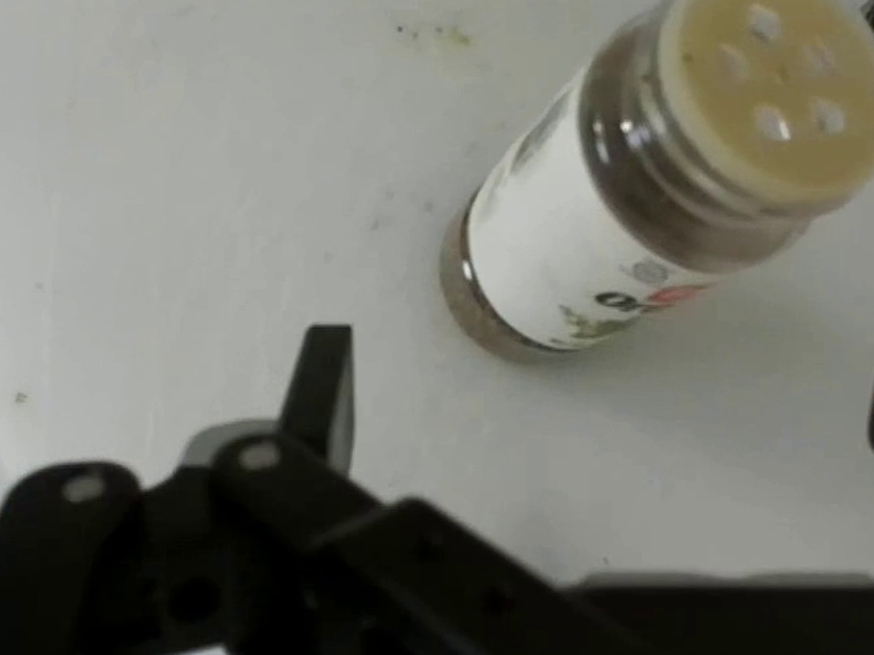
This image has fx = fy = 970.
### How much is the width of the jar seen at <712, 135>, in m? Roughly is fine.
Somewhere near 0.04 meters.

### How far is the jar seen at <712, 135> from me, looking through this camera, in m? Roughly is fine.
Maybe 0.14 meters.

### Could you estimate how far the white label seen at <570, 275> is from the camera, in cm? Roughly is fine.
18 centimeters, roughly.

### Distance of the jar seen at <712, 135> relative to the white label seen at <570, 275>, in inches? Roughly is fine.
Somewhere around 2 inches.

